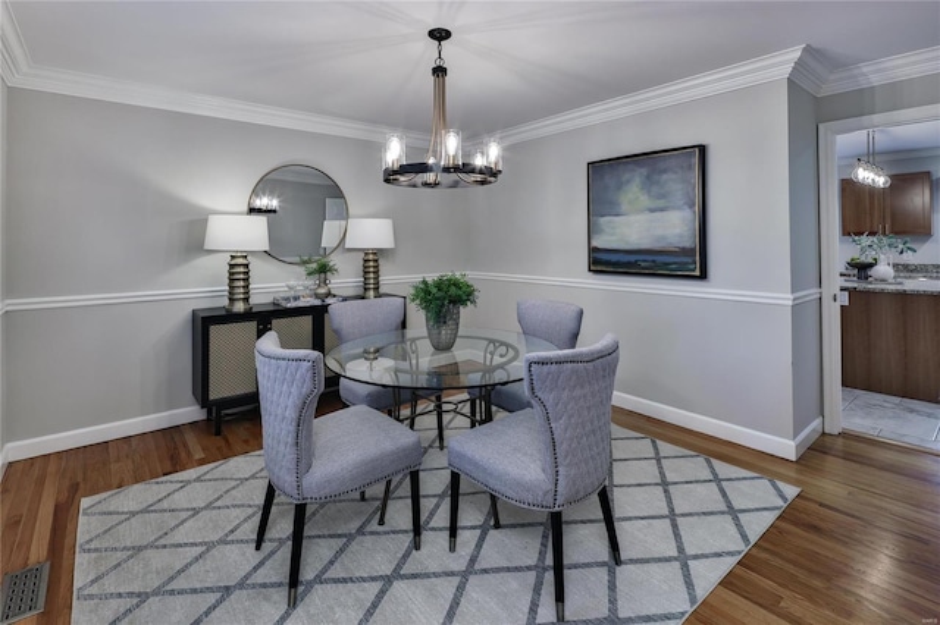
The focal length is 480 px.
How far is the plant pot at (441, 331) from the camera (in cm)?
265.2
